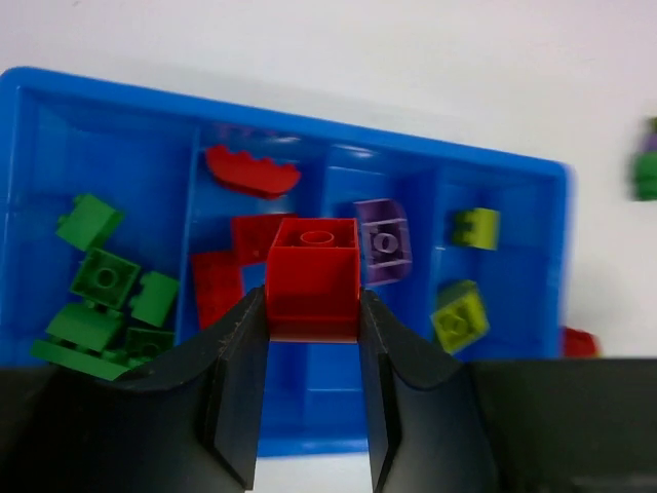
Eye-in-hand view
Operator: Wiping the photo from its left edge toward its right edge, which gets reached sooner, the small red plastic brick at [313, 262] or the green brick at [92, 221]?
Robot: the green brick
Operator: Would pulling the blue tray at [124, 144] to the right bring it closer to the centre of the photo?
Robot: yes
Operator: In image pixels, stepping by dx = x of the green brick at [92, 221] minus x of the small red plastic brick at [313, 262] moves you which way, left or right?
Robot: left
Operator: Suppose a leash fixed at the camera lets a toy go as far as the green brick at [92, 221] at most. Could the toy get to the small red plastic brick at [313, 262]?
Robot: yes
